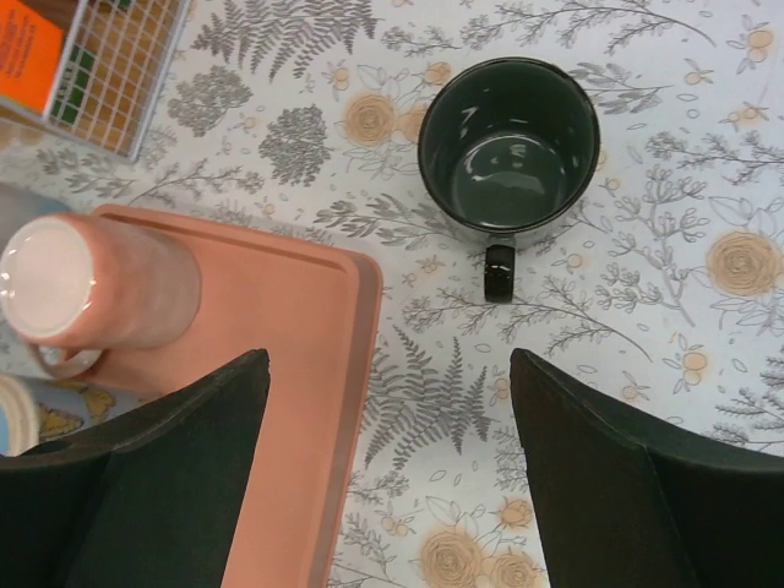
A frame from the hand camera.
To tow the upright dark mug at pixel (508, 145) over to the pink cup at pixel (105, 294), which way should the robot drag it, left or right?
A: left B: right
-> A
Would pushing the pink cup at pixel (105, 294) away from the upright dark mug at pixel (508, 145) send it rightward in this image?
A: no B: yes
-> A
